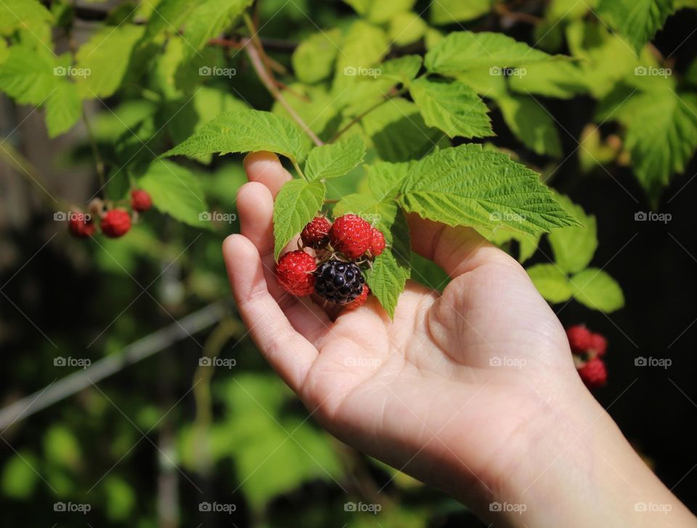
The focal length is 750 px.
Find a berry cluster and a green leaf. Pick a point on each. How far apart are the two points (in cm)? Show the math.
Berry cluster: at (332, 261), depth ≈ 20.5 cm
Green leaf: at (481, 192), depth ≈ 20.1 cm
Difference in the image plane ≈ 4.4 cm
Depth difference = 20.5 - 20.1 = 0.4 cm
Straight-line distance = √(difference in the image plane² + depth difference²) = √(4.4² + 0.4²) = 4.4 cm
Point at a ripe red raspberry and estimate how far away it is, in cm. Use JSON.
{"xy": [296, 272], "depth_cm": 20.7}
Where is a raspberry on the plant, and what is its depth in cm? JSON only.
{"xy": [338, 281], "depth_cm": 20.1}
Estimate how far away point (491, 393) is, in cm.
20.1
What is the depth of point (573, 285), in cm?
24.3
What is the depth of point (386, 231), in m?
0.20
